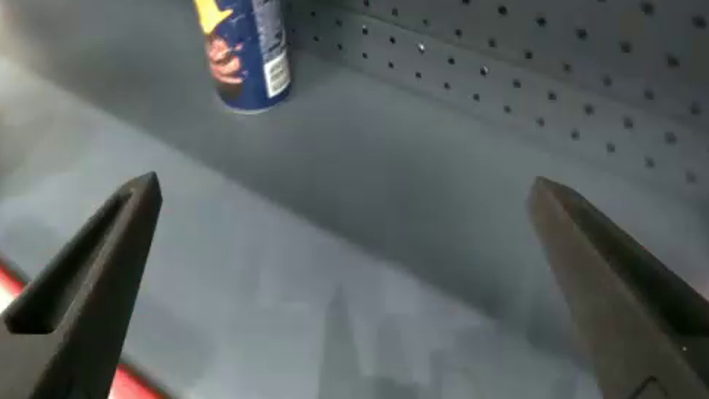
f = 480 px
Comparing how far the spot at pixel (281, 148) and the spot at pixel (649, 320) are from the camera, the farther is the spot at pixel (281, 148).
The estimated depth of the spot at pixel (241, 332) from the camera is 30.7 centimeters.
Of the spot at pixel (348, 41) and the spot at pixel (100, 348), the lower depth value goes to the spot at pixel (100, 348).
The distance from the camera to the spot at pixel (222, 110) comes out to 42.4 centimeters.
